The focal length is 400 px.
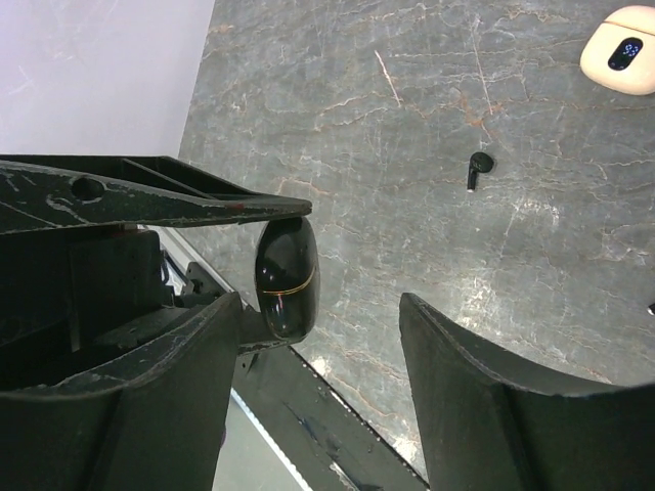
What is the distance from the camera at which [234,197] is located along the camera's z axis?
6.33 inches

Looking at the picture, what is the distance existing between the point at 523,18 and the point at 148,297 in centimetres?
32.6

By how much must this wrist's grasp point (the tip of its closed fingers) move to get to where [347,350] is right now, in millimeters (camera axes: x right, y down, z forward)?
(25, 87, 265)

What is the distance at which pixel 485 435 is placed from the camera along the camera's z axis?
0.232ft

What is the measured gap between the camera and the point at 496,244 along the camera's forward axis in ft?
1.02

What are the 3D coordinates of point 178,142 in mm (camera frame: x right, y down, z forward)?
(-272, -192, 739)

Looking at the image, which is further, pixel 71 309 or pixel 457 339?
pixel 71 309

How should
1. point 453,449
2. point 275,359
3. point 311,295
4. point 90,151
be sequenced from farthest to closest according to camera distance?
point 90,151, point 275,359, point 311,295, point 453,449

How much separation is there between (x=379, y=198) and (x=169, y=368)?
0.33m

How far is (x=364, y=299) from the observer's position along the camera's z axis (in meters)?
0.40

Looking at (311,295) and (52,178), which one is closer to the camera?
(52,178)

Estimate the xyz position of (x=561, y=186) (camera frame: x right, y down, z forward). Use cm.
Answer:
(16.8, -4.2, 28.2)

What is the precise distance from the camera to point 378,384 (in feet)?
1.27

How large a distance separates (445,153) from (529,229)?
95mm

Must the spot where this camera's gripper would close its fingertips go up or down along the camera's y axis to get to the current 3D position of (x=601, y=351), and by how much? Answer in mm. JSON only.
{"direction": "down", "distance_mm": 50}

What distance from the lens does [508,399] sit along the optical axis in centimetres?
6.2

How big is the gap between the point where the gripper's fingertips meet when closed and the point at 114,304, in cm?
9.3

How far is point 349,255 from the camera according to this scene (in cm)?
41.4

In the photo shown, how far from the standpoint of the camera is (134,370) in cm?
7.9

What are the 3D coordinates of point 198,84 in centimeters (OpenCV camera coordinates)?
(-20.1, -25.6, 62.7)

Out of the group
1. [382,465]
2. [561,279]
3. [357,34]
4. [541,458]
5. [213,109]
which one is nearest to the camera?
[541,458]

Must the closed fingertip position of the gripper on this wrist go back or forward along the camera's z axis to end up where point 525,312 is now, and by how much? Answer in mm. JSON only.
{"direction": "forward", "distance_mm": 148}

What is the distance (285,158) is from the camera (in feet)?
1.59

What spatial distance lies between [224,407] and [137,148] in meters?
0.68

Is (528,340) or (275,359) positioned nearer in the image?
(528,340)

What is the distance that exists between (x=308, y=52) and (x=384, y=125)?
0.15 m

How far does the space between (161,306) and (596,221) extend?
278 millimetres
